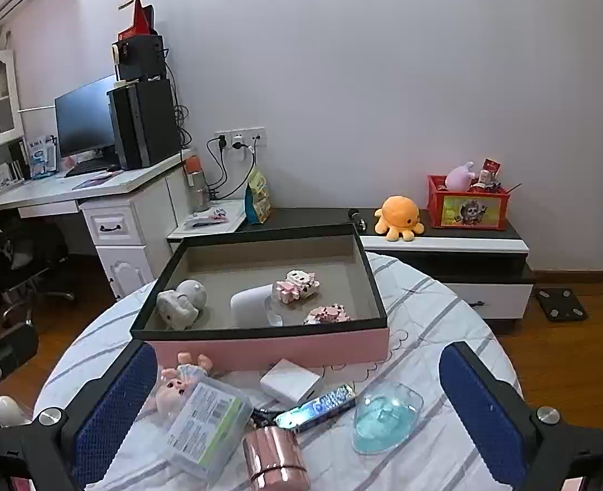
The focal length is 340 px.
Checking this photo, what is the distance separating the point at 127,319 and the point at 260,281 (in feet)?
0.687

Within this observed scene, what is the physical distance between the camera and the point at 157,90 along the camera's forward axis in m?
1.273

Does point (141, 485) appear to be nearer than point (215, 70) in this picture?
Yes

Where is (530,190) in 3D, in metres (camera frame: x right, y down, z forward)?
(1.095, -0.264, 1.335)

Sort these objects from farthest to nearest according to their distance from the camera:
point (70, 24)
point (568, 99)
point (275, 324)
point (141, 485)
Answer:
point (70, 24), point (568, 99), point (275, 324), point (141, 485)

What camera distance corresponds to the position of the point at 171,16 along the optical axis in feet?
4.175

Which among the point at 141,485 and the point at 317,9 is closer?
the point at 141,485

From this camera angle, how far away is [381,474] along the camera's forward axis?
22.7 cm

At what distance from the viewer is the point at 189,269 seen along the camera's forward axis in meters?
0.537

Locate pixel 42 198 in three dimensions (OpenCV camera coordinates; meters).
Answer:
(-1.203, -0.224, 1.229)

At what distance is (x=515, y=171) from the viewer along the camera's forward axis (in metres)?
1.316

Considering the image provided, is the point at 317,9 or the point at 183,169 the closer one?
the point at 317,9

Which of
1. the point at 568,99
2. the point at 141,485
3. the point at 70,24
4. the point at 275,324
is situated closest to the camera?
the point at 141,485

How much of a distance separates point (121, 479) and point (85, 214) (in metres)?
1.275

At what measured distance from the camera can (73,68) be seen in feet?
4.818

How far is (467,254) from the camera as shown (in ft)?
3.810

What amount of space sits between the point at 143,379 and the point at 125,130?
1419 mm

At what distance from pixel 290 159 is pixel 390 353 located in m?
1.277

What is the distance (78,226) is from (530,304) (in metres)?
2.769

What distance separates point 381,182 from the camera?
4.865 feet

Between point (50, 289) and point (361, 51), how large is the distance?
2150mm

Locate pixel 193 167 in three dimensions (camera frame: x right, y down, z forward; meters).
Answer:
(-0.502, -0.360, 1.490)

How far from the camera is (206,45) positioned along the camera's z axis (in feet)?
4.356
